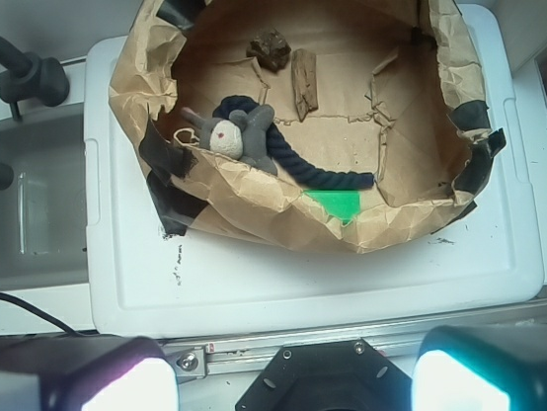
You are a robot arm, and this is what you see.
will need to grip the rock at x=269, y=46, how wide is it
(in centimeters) ~3.6 centimeters
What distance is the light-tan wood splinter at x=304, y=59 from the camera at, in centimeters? ~29.8 centimeters
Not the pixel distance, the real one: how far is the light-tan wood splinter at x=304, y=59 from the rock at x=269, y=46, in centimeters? ~3.5 centimeters
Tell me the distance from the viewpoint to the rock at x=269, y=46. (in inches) ~11.3 inches
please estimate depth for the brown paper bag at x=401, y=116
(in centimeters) ~29.8 centimeters
